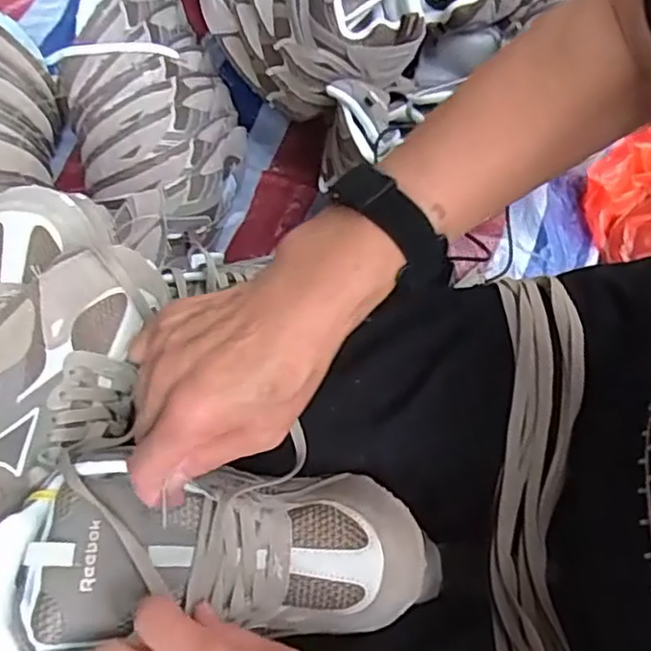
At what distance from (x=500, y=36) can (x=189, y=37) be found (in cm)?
35.7

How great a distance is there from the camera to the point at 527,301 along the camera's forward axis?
42.6 cm

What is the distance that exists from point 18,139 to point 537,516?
592 mm

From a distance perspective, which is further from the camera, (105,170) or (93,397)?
(105,170)

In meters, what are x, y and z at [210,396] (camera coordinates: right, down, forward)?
(-0.053, 0.031, 0.301)

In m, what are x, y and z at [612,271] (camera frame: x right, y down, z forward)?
(0.199, -0.039, 0.469)

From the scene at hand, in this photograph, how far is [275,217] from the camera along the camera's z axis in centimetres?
80.1

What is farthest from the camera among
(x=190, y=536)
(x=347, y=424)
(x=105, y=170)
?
(x=105, y=170)

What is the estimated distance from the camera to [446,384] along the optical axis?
0.417m

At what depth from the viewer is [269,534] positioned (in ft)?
1.204

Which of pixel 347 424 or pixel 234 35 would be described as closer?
pixel 347 424

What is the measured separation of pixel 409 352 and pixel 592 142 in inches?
6.16

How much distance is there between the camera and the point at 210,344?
12.39 inches

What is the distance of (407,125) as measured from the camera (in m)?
0.623

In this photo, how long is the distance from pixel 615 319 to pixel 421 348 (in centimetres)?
12.4

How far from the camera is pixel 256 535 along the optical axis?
36.5 cm

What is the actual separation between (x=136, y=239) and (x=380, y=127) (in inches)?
9.67

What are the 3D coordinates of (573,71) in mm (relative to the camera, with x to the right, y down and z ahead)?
(115, -118, 306)

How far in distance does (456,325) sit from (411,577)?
5.87 inches

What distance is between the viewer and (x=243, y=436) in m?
0.318

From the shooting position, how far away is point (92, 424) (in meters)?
0.424

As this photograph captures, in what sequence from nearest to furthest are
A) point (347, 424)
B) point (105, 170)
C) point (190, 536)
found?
point (190, 536) → point (347, 424) → point (105, 170)
